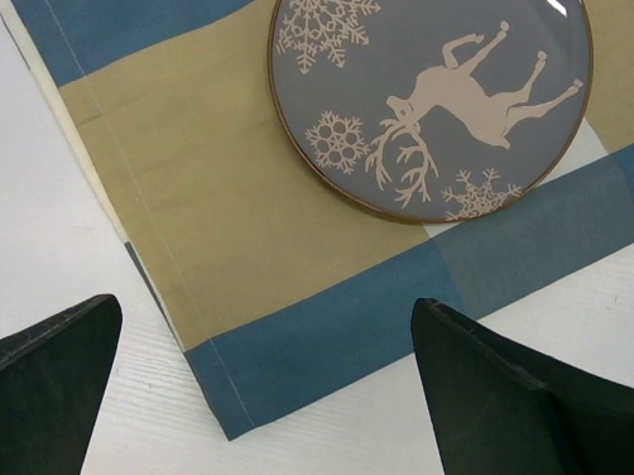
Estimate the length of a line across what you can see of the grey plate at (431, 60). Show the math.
Real span ≈ 21.4 cm
Edge pixels: (270, 80), (589, 80)
Apparent span = 589 − 270 = 319 px
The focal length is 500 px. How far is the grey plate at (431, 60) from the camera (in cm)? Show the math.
Depth = focal length × real span ÷ apparent span = 500 × 21.4 ÷ 319 = 33.5 cm
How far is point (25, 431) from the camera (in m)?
0.096
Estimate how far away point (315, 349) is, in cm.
32.9
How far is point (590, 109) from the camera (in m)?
0.337
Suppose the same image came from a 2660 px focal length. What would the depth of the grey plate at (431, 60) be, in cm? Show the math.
Depth = focal length × real span ÷ apparent span = 2660 × 21.4 ÷ 319 = 178.4 cm
